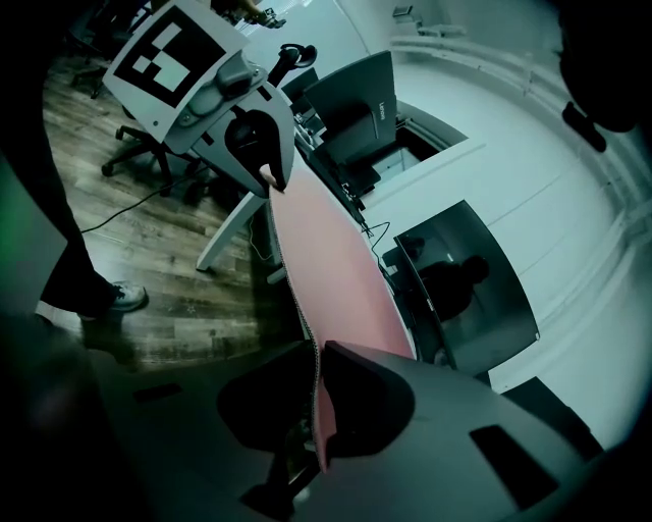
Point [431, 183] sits 76.6cm from the camera.
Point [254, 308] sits 98.7cm from the camera.
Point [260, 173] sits 15.6cm from the camera.
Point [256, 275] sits 113.1cm from the camera.
